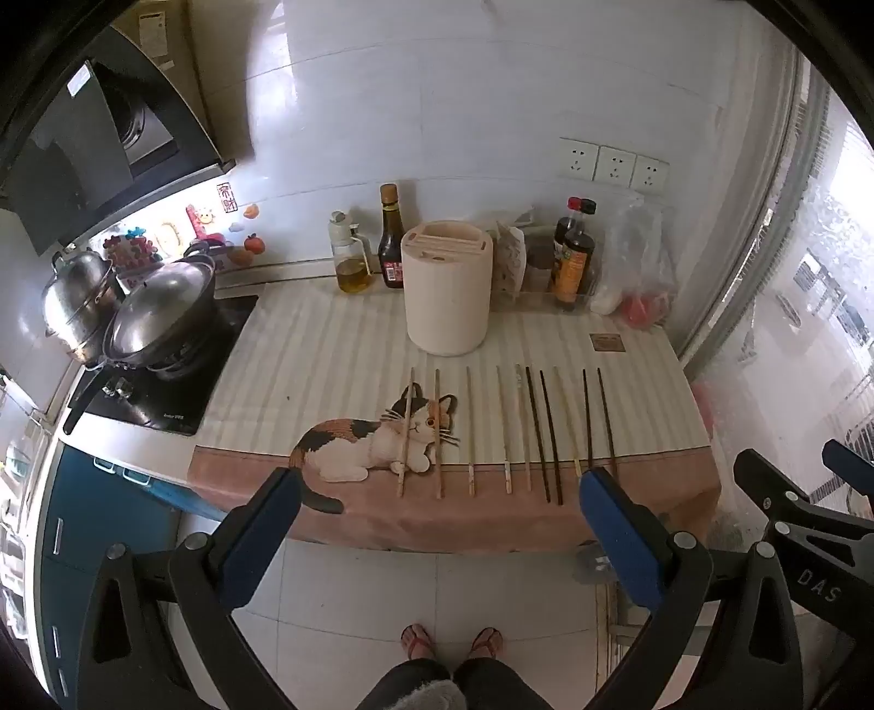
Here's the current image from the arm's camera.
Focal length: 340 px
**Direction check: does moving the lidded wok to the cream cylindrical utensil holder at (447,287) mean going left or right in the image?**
right

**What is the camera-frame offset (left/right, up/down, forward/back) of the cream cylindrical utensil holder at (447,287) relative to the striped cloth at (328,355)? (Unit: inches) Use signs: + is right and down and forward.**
(9.0, -3.8, -5.4)

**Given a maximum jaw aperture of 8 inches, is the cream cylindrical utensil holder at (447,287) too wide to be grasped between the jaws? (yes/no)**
no

